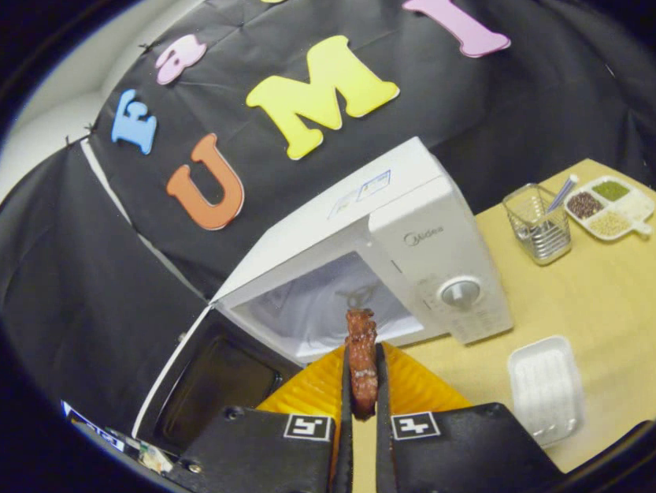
the food @ (361, 360) camera depth ... 10.5cm
depth reading for the spot at (218, 171) ... 72.8cm
camera range to the spot at (257, 91) ... 59.0cm
measured distance the spot at (484, 138) to the food @ (361, 360) ... 65.7cm
